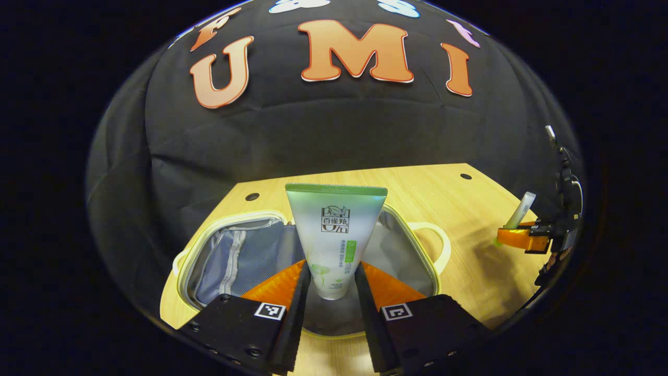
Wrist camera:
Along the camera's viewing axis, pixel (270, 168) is 0.62m out.
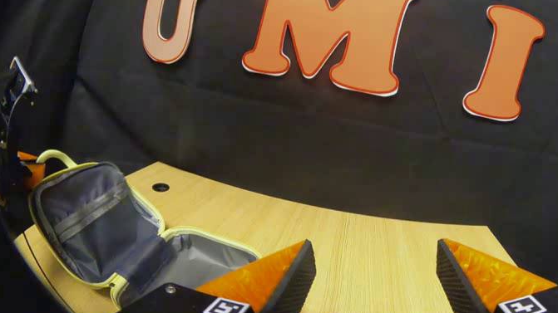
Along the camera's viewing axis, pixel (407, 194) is 0.58m out.
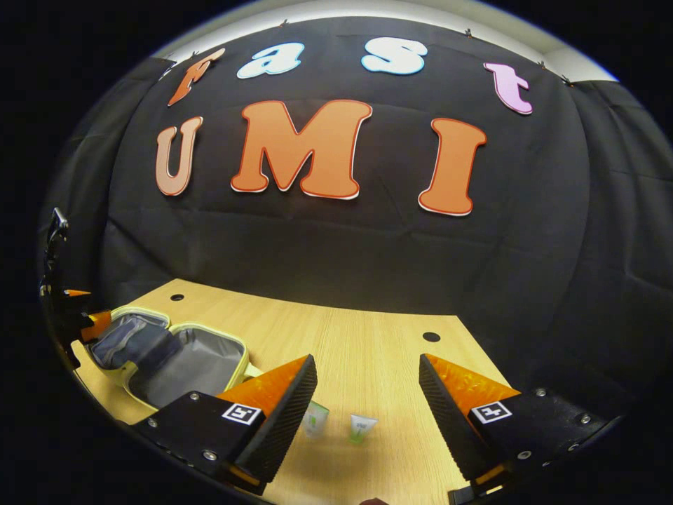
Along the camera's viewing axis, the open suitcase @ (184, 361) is 0.33m out.
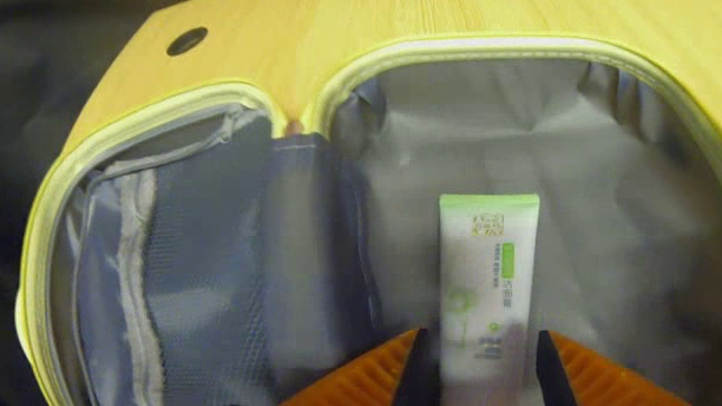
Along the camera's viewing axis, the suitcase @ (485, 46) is 0.18m out.
